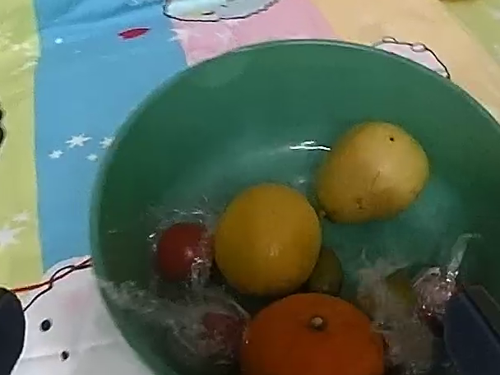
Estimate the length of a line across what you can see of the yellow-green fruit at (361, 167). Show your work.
Real size ≈ 5.2 cm
Edges: (336, 142), (403, 209)
Apparent size = √((403 − 336)² + (209 − 142)²) = 95 px
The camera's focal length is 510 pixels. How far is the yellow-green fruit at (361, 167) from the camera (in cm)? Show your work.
Depth = focal length × real size ÷ apparent size = 510 × 5.2 ÷ 95 = 27.9 cm
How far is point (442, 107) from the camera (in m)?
0.262
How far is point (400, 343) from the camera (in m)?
0.215
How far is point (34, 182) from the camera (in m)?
0.312
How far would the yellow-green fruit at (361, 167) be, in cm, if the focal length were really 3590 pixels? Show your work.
Depth = focal length × real size ÷ apparent size = 3590 × 5.2 ÷ 95 = 196.5 cm
